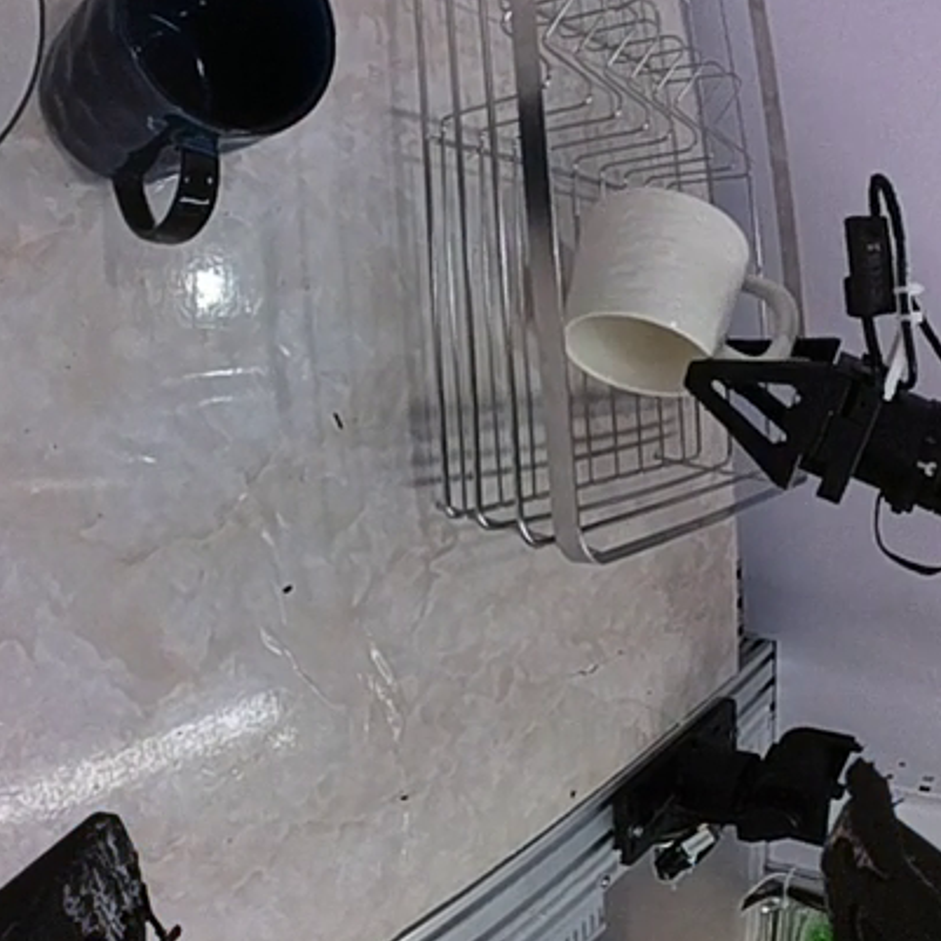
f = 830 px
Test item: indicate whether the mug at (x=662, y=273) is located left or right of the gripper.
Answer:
Right
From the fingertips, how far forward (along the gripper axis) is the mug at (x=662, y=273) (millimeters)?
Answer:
About 349 mm
